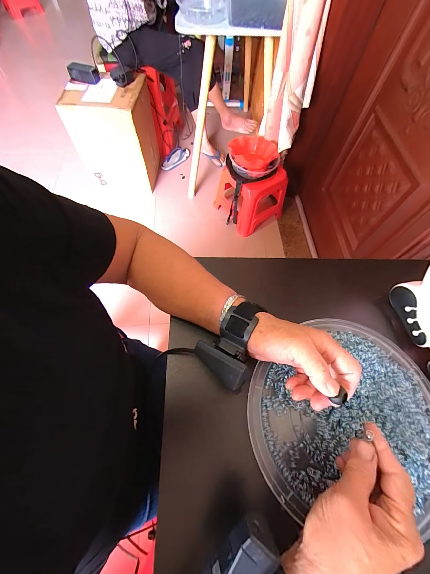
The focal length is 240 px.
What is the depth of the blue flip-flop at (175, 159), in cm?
160.9
